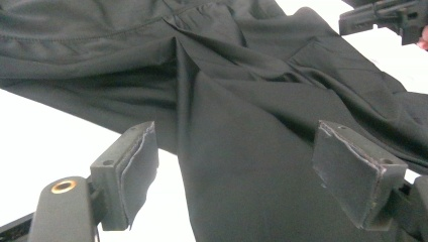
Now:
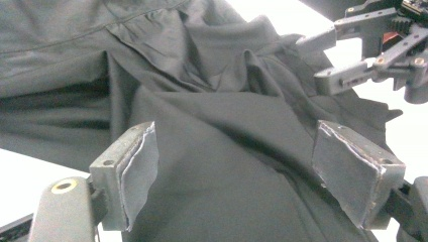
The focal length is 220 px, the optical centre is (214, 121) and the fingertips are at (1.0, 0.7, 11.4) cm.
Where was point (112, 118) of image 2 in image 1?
[179, 98]
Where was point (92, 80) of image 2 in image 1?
[160, 63]
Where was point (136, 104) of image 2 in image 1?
[197, 88]
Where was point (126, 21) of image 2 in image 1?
[180, 13]
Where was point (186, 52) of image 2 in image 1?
[236, 43]
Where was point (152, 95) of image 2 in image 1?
[211, 80]
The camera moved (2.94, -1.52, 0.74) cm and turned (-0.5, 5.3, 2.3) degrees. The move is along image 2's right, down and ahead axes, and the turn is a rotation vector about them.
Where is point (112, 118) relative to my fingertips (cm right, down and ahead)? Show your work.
In image 1: (179, 98)
Lens distortion: small
Corrected for the turn = (179, 98) rotated by (0.5, -5.3, -2.3) degrees = (157, 97)
Parallax in x = 157 - 112 = 45 px
Pixels from centre = 157 - 214 = -57 px
Depth = (focal length * move right - pixels from centre * move ahead) / parallax = (220 * 2.94 - (-57) * 0.74) / 45 = (646.8 - (-42.18)) / 45 = 688.98 / 45 = 15.3 cm
Right of the camera = (x - centre x) * depth / focal length = (112 - 214) * 15.3 / 220 = -7.1 cm
Down from the camera = (y - centre y) * depth / focal length = (118 - 121) * 15.3 / 220 = -0.2 cm
From the fingertips = (right, down, depth) - fingertips = (-7.1, -0.2, 15.3) - (1.0, 0.7, 11.4) = (-8.1, -0.9, 3.9) cm
Is that point where the fingertips would close? no
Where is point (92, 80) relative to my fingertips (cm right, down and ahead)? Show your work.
In image 1: (160, 63)
Lens distortion: small
Corrected for the turn = (160, 63) rotated by (0.5, -5.3, -2.3) degrees = (135, 62)
Parallax in x = 135 - 92 = 43 px
Pixels from centre = 135 - 214 = -79 px
Depth = (focal length * move right - pixels from centre * move ahead) / parallax = (220 * 2.94 - (-79) * 0.74) / 43 = (646.8 - (-58.46)) / 43 = 705.26 / 43 = 16.4 cm
Right of the camera = (x - centre x) * depth / focal length = (92 - 214) * 16.4 / 220 = -9.1 cm
Down from the camera = (y - centre y) * depth / focal length = (80 - 121) * 16.4 / 220 = -3.1 cm
From the fingertips = (right, down, depth) - fingertips = (-9.1, -3.1, 16.4) - (1.0, 0.7, 11.4) = (-10.1, -3.8, 5.0) cm
Is that point where the fingertips would close? no
